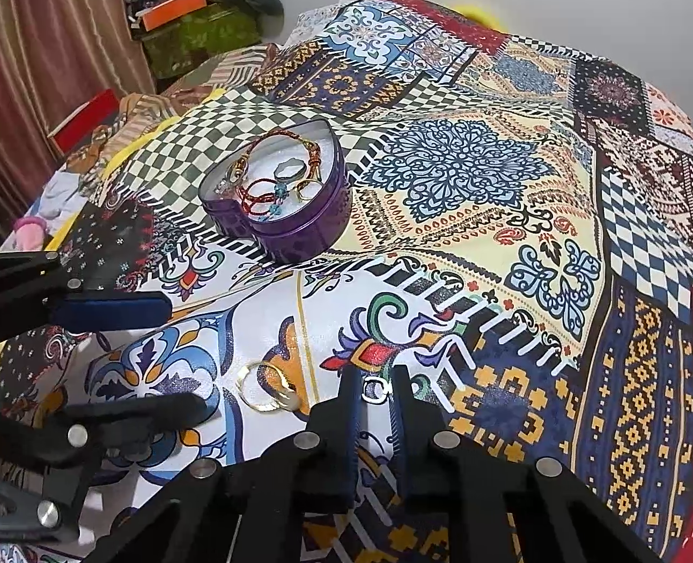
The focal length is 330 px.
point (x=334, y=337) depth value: 0.125 metres
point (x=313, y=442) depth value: 0.076 metres
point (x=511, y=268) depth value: 0.137 metres
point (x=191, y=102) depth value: 0.781 metres
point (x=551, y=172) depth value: 0.180 metres
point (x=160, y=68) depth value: 1.216 metres
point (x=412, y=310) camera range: 0.131 metres
